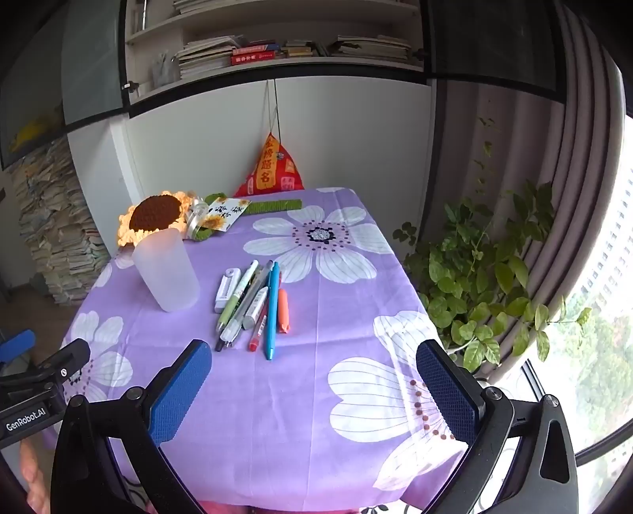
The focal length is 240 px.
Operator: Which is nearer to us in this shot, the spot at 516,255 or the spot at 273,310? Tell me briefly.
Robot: The spot at 273,310 is closer.
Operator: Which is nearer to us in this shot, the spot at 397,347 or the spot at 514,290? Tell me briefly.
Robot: The spot at 397,347 is closer.
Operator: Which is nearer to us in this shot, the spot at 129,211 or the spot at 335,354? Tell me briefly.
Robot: The spot at 335,354 is closer.
